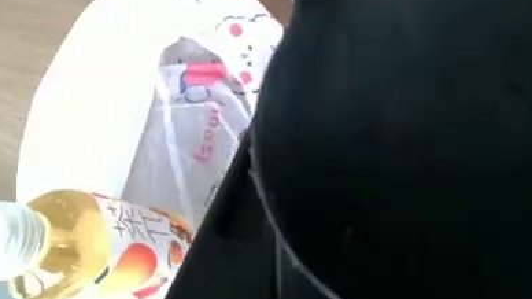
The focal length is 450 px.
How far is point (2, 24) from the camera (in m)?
0.578
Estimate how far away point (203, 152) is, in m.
0.422
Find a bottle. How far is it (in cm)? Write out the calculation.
Pixel: (73, 243)
Opposite edges: (66, 189), (72, 296)
Span in pixels = √((72 − 66)² + (296 − 189)²) = 107 px
Real span ≈ 6.4 cm
Distance = focal length × real span ÷ span in pixels = 450 × 6.4 ÷ 107 = 26.9 cm
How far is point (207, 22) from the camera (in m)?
0.377
